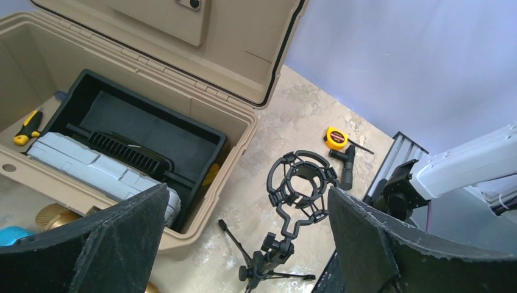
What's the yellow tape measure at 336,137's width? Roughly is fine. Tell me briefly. Close to 6 cm.
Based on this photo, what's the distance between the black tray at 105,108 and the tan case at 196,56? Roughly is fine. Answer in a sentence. It comes to 21 cm.
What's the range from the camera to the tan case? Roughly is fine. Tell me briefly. Maybe 44 cm.
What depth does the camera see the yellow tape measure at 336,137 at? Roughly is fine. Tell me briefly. 67 cm, roughly.
